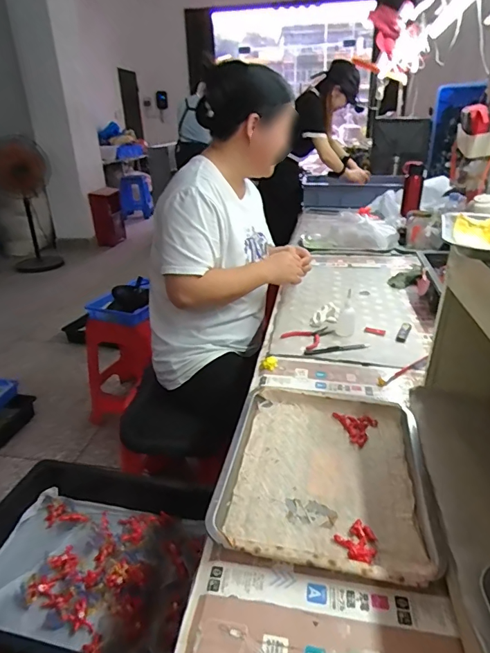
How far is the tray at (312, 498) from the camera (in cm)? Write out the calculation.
Opposite edges: (205, 515), (446, 562)
True size across the line of sight ≈ 33.6 cm
Size in pixels = √((446 − 205)² + (562 − 515)²) = 246 px
Focal length ≈ 430 px
Depth = focal length × true size / size in pixels = 430 × 33.6 / 246 = 58.7 cm
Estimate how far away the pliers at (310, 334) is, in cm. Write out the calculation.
Opposite edges: (280, 338), (334, 330)
True size across the line of sight ≈ 11.9 cm
Size in pixels = √((334 − 280)² + (338 − 330)²) = 55 px
Depth = focal length × true size / size in pixels = 430 × 11.9 / 55 = 93.0 cm
